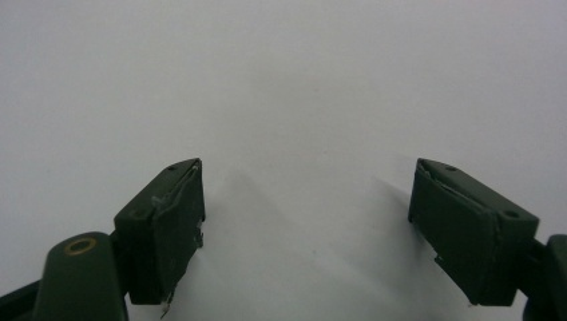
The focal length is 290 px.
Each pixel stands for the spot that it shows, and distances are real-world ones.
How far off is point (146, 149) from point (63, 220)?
39 mm

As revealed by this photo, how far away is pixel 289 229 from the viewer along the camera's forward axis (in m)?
0.10

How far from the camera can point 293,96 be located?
0.13 meters

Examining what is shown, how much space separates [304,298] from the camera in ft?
0.31

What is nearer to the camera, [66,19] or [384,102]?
[384,102]

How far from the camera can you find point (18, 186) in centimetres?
11.2

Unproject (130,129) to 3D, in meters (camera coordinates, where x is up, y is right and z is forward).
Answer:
(0.014, -0.065, 0.124)

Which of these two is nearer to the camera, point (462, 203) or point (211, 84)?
point (462, 203)

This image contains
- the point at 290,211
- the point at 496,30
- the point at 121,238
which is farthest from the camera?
the point at 496,30

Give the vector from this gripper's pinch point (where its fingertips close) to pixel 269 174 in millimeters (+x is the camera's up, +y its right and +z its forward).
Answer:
(3, -14, 2)

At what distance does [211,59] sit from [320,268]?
0.11m

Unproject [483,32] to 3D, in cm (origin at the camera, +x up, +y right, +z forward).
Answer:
(7.0, 10.9, 15.6)

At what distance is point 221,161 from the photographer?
11.7 centimetres

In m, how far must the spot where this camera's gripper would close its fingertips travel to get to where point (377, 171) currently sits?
0.03

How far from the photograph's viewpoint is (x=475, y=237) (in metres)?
0.07

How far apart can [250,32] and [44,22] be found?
0.11 metres

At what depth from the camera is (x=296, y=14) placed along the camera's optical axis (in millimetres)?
162

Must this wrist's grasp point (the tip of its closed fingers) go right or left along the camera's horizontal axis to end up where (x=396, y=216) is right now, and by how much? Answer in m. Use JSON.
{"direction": "right", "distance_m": 0.033}

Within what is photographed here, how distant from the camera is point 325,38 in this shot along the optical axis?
5.95 inches

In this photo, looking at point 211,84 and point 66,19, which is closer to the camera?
point 211,84

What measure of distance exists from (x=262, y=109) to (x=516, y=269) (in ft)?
0.33

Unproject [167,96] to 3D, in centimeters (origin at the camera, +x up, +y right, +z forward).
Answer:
(2.9, -5.2, 13.2)

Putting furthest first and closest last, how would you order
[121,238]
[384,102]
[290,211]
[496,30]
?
[496,30] > [384,102] > [290,211] > [121,238]

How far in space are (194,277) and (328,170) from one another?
62mm

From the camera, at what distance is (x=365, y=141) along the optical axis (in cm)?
12.1

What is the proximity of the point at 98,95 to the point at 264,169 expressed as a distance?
8.6 cm

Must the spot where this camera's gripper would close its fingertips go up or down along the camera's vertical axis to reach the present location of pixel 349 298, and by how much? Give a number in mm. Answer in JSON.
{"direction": "down", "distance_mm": 36}
